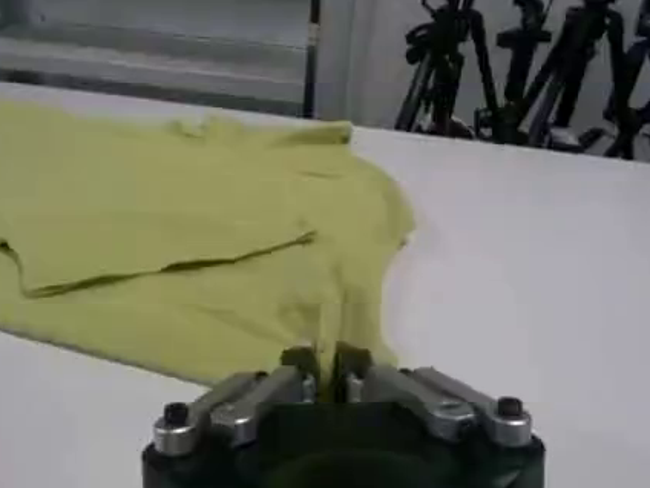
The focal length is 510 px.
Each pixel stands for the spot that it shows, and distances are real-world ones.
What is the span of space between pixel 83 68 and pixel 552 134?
40.21 inches

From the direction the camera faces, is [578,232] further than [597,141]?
No

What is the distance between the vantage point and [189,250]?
0.296 metres

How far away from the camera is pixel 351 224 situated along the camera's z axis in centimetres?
34.9

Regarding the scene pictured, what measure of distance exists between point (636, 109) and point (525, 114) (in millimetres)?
345

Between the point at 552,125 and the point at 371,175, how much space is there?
85.9 centimetres

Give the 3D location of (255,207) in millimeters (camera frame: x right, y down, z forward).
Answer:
(-50, -25, 361)

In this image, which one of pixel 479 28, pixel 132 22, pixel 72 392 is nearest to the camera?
pixel 72 392

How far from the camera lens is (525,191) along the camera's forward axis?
1.439 feet

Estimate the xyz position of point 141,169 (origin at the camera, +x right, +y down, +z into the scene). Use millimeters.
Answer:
(-149, -60, 410)

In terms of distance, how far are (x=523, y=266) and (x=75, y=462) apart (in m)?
0.270

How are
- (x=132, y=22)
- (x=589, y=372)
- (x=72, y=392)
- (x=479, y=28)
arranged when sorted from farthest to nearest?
1. (x=132, y=22)
2. (x=479, y=28)
3. (x=589, y=372)
4. (x=72, y=392)

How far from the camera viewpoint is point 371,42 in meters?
1.409

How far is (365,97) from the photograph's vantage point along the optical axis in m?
1.476

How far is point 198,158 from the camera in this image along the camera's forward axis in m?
0.434

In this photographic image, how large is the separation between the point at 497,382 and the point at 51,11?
5.237 ft

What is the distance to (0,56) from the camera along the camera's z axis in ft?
3.577

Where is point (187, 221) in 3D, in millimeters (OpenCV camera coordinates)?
(-89, -14, 326)

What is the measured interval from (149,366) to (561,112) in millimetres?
1117

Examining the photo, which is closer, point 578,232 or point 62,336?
point 62,336

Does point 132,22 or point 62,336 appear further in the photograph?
point 132,22

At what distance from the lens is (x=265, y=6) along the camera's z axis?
4.243ft

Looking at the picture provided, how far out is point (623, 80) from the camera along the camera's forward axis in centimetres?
108.3
